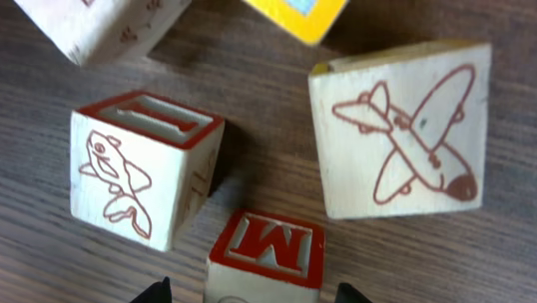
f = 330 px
The alignment correction needed for the white cube at (146, 140) in the gripper's own frame is 0.9 inches left and 1.9 inches up.
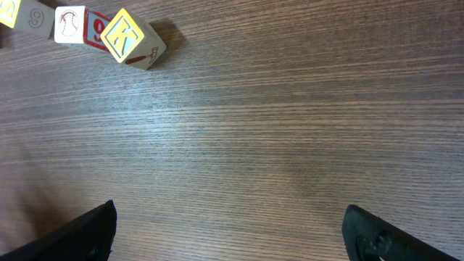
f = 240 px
The alignment correction needed for the circle at (68, 22) in the gripper's own frame is 5.1 inches left and 2.8 inches up.
